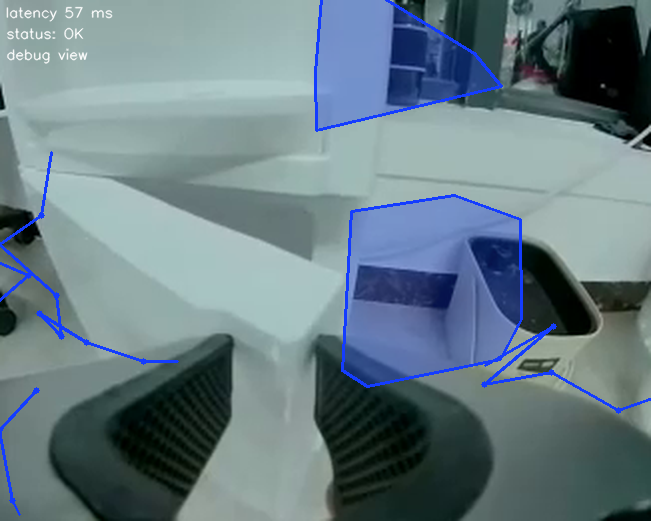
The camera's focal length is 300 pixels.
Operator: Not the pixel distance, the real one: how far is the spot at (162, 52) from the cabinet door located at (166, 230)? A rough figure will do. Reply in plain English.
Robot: The vector from the spot at (162, 52) to the cabinet door located at (166, 230) has a length of 5 inches.
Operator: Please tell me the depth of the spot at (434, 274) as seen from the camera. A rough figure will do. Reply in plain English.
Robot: The spot at (434, 274) appears at a camera distance of 24 inches.
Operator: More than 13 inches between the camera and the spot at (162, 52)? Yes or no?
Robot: no
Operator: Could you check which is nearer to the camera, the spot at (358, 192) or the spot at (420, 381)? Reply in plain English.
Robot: Between the spot at (358, 192) and the spot at (420, 381), the one closer to the camera is the spot at (420, 381).
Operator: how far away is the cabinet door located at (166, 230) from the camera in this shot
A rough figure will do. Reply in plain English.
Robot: The cabinet door located at (166, 230) lies at roughly 5 inches from the camera.
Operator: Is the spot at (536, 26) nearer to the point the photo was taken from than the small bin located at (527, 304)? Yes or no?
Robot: no
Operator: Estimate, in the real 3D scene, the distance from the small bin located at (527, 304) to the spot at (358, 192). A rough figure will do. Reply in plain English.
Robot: The distance separating the small bin located at (527, 304) and the spot at (358, 192) is roughly 18 inches.
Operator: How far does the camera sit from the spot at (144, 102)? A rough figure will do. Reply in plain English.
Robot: The spot at (144, 102) lies at roughly 4 inches from the camera.
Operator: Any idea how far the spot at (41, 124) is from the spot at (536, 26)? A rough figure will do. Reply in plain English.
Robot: A string stretched from the spot at (41, 124) to the spot at (536, 26) would measure 56 inches.
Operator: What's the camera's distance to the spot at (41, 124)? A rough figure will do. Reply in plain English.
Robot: The z-distance from the camera to the spot at (41, 124) is 5 inches.
